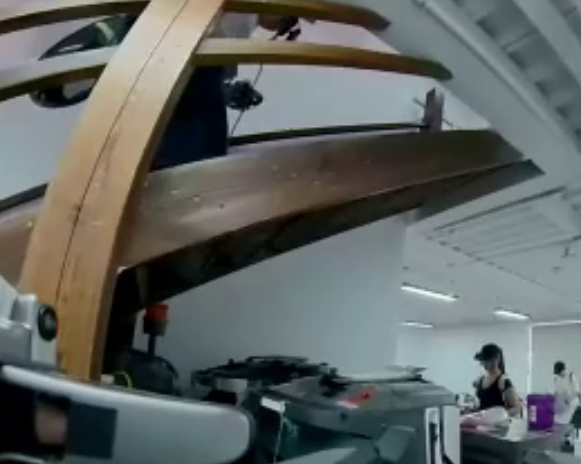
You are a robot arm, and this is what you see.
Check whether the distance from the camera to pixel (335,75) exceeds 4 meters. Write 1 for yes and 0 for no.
0
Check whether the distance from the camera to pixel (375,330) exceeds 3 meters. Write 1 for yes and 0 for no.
0
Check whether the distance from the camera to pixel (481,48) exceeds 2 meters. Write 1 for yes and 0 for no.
0
